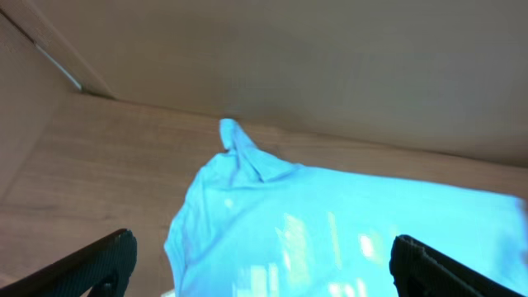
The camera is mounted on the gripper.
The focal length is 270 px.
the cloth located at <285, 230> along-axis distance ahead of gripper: 318 mm
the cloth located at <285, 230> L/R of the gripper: right
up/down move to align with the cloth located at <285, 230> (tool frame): down by 290 mm
